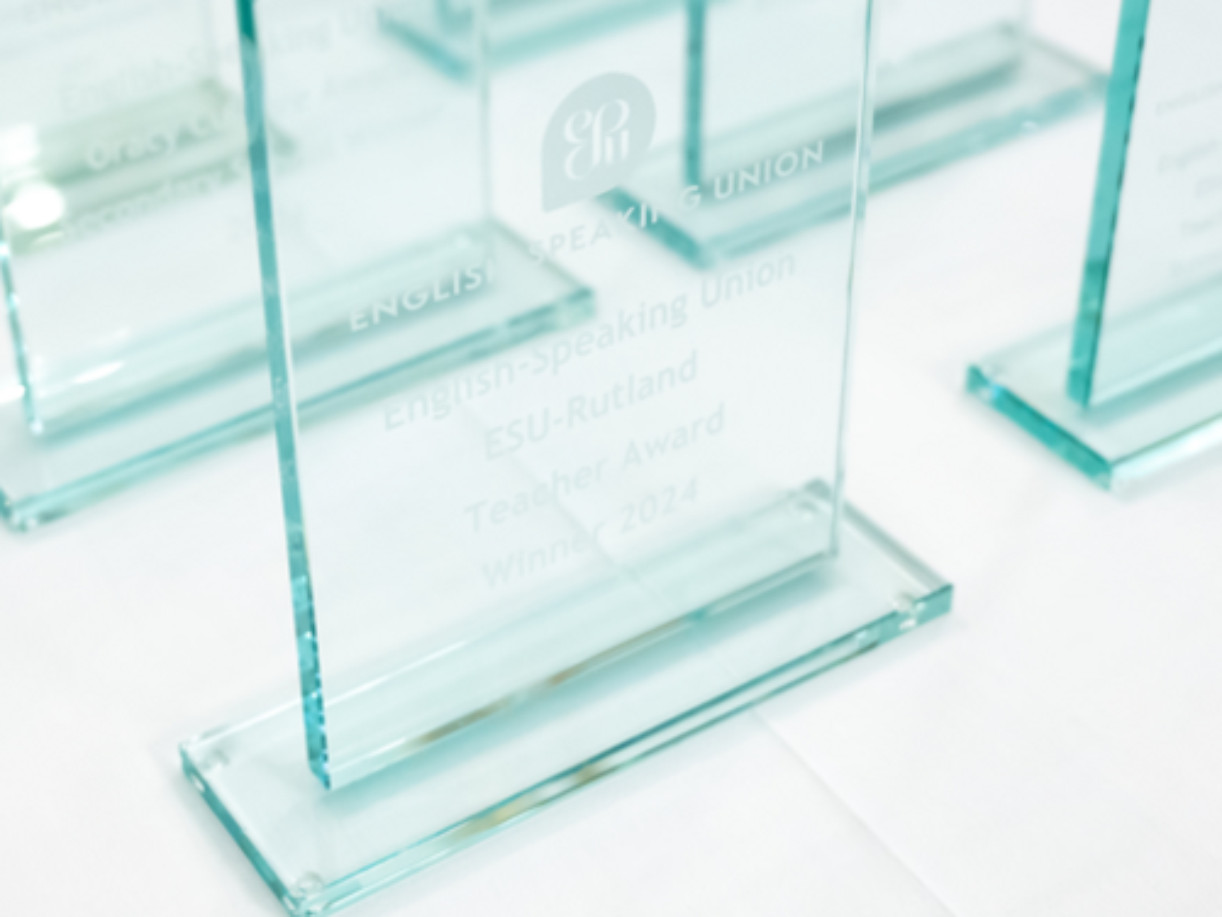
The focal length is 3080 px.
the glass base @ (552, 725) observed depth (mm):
508
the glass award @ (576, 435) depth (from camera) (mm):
496
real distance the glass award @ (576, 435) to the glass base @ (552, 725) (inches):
2.0
